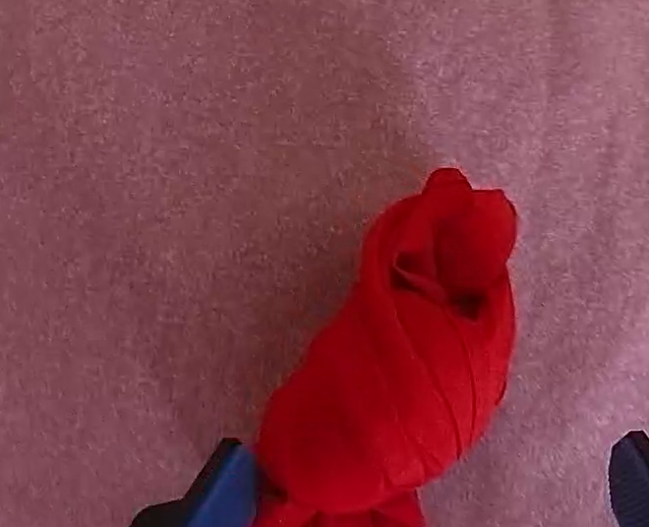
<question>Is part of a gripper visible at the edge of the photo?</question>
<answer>Yes, along the bottom and right edges.</answer>
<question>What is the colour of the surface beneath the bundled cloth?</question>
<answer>The surface is a muted pink.</answer>
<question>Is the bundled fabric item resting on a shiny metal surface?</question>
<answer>No, on a soft, fabric-like surface.</answer>
<question>I want to know how far the spot at (616,359) is from the camera.</question>
<answer>6.1 inches</answer>
